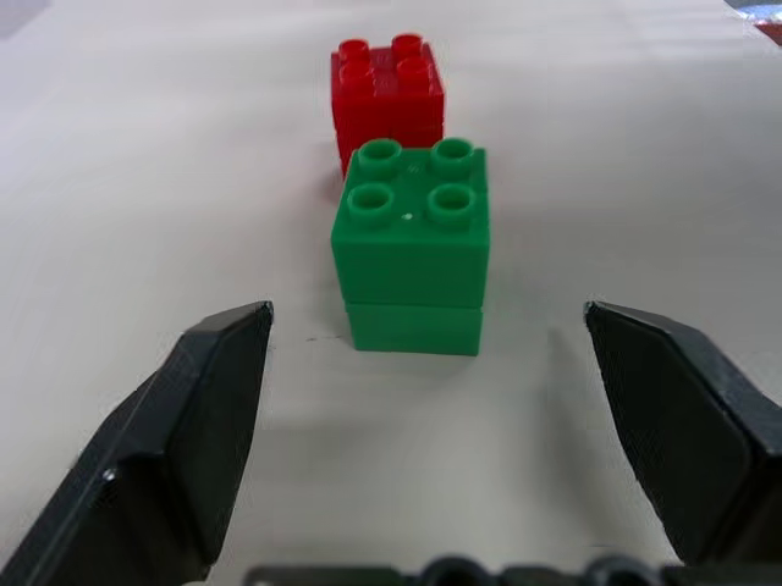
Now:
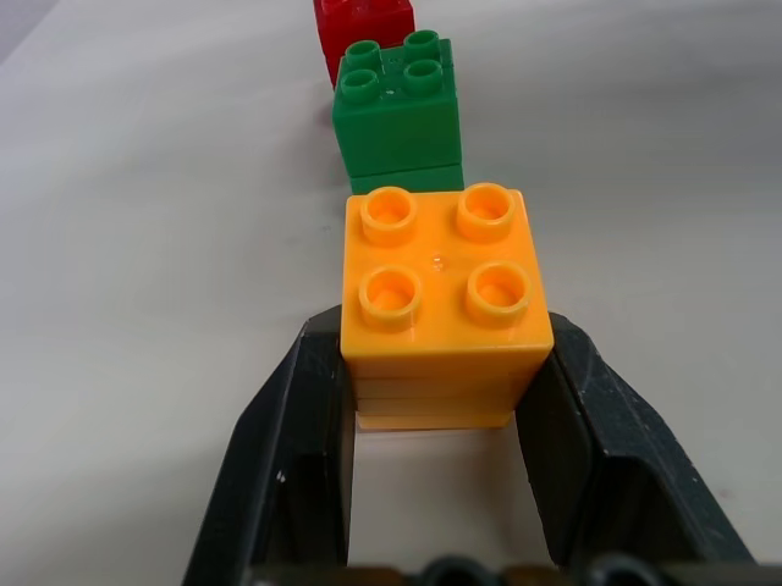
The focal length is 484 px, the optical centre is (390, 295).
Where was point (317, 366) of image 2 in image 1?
on the gripper
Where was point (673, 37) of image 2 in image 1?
[723, 164]
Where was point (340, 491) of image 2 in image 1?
on the gripper
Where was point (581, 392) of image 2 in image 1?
on the gripper
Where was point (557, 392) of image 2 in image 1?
on the gripper
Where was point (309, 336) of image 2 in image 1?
on the gripper
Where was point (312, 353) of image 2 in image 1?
on the gripper
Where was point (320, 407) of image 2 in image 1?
on the gripper
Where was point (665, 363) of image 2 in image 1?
out of view
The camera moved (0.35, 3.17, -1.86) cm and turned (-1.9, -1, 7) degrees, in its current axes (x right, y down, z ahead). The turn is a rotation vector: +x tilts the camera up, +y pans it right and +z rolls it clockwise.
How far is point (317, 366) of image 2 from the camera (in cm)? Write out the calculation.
Same point in image 1: it moves with the camera, so can't triangulate
Estimated depth ≈ 7.2 cm
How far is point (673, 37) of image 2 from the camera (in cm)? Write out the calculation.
Same point in image 1: (723, 164)
Lens distortion: small
With the camera's turn undone = (723, 164) rotated by (1.9, 1, -7) degrees = (719, 104)
Disparity in y = 104 − 37 = 67 px
Pixels from centre = 104 − 295 = -191 px
Depth = (focal length × move down − pixels from centre × move ahead) / disparity = (484 × 3.17 − (-191) × (-1.86)) / 67 = (1534.28 − 355.26) / 67 = 1179.02 / 67 = 17.6 cm
